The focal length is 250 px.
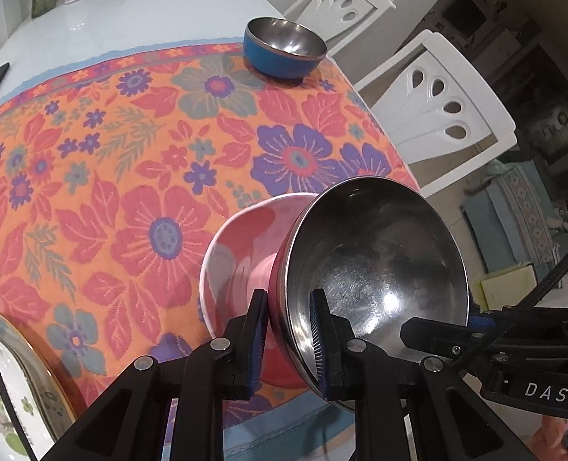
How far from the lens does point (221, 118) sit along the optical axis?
264 mm

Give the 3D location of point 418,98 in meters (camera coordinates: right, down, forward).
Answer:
(0.334, -0.332, 0.505)

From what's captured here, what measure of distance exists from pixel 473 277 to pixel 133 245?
2.032m

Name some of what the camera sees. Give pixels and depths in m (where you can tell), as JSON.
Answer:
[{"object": "floral plate", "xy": [11, 389]}, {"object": "table", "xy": [127, 27]}, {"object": "blue bowl", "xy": [285, 45]}, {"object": "steel bowl", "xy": [374, 261], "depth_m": 0.161}, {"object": "flowered cloth", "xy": [106, 163], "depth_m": 0.201}, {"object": "pink bowl", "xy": [242, 245], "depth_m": 0.157}]

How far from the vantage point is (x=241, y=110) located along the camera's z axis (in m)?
0.278

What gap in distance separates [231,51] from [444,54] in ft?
1.650

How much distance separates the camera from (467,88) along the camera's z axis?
1.307 feet

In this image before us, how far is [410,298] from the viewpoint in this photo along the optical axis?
0.148m

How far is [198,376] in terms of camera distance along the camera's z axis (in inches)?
2.42

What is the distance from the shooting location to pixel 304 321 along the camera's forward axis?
138 mm

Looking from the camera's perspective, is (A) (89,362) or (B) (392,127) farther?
(B) (392,127)

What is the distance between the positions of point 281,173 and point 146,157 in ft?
0.468

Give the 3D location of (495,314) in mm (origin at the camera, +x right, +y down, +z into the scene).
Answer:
(137, 54, 115)

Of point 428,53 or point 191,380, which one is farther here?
point 428,53

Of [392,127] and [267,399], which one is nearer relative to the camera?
[267,399]

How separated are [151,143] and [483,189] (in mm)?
2133

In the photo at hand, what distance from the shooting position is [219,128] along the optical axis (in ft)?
0.845

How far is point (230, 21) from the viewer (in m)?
0.373
